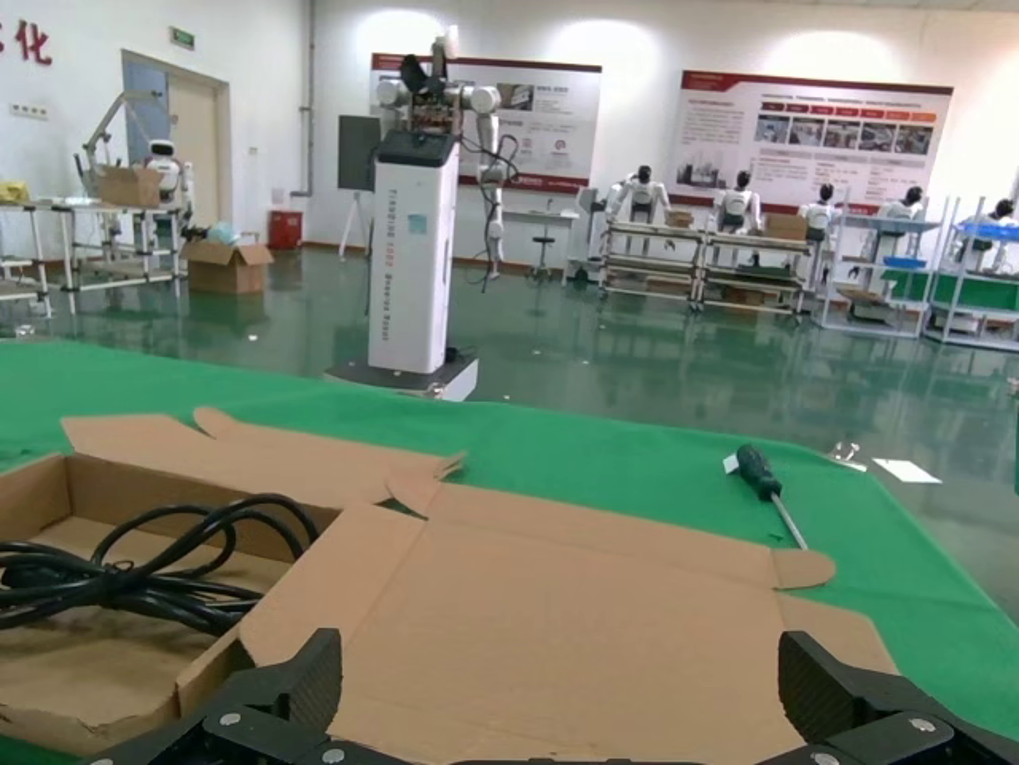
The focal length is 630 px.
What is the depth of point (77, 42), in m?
4.72
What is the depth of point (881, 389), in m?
4.11
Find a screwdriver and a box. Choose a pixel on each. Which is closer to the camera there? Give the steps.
Screwdriver: at (755, 470), depth ≈ 65.6 cm
Box: at (228, 270), depth ≈ 514.9 cm
Comparison: 65.6 < 514.9
Closer: screwdriver
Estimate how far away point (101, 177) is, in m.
4.65
